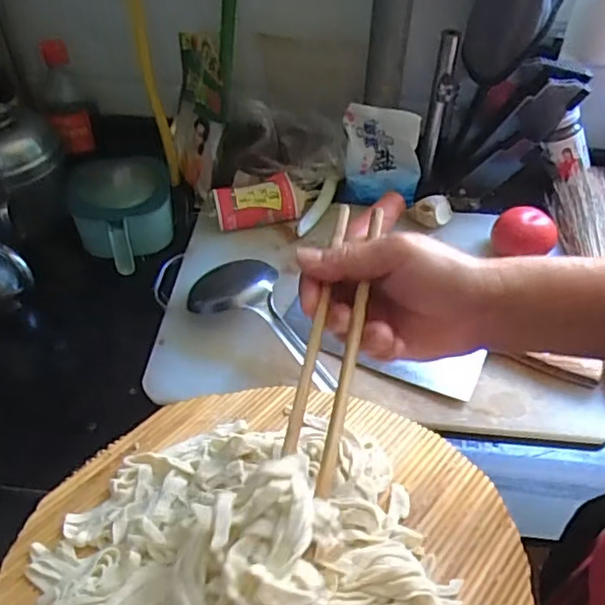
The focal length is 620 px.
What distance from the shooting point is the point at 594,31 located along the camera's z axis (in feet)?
2.567

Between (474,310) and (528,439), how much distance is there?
0.344 metres

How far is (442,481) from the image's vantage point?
393mm

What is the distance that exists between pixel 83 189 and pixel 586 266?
63.5 cm

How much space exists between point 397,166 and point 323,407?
1.590ft

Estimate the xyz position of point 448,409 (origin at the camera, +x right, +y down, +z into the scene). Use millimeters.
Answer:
(151, 110, 636)

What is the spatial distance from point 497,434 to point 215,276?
0.352 meters

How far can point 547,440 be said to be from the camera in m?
0.626

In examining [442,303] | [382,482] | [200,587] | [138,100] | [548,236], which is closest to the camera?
[200,587]

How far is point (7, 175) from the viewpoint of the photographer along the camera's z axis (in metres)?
0.760

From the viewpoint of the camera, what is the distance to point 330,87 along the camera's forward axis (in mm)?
884

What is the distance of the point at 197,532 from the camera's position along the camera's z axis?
0.303 m

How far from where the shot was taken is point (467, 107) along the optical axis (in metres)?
0.825

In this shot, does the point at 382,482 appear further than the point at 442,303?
Yes

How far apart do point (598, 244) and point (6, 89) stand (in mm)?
826

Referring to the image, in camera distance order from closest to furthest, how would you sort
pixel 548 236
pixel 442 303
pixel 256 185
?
pixel 442 303 < pixel 548 236 < pixel 256 185

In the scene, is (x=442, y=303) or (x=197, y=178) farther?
(x=197, y=178)

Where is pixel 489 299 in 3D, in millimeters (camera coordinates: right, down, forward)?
(104, -2, 342)

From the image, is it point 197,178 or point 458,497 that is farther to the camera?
point 197,178

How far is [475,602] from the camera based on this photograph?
12.81 inches

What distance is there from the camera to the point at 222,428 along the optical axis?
0.433 m

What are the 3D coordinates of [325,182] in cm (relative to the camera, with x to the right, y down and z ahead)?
(3.3, -16.8, 86.5)

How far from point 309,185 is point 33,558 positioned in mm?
618
